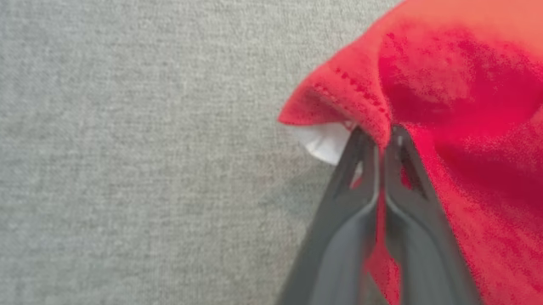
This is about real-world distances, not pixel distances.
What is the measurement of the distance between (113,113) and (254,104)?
1.69 inches

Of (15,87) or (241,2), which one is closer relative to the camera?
(15,87)

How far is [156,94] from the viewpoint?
5.72 inches

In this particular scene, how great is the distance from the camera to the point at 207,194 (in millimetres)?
131

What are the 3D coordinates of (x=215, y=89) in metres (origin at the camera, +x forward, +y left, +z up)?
(0.148, 0.019, 0.022)

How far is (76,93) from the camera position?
143 mm

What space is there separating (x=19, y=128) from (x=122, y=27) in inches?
1.86

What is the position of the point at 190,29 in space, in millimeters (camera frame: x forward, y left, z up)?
(160, 29, 46)

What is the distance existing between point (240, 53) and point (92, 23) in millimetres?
51

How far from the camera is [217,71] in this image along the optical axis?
0.152m

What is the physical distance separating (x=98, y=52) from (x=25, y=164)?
0.141 feet

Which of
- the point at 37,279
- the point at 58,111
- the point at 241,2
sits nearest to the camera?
the point at 37,279

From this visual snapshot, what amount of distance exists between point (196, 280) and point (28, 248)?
0.042 m

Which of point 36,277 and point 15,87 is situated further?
point 15,87

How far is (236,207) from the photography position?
130 millimetres

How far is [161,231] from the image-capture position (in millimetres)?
125

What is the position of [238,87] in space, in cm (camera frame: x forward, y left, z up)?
(15.0, 1.1, 2.3)

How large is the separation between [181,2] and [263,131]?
65mm

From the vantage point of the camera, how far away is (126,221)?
0.413ft

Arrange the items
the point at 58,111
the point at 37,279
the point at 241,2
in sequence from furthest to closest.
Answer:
1. the point at 241,2
2. the point at 58,111
3. the point at 37,279

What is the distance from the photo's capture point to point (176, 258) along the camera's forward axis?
0.122m

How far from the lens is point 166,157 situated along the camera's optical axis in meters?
0.135
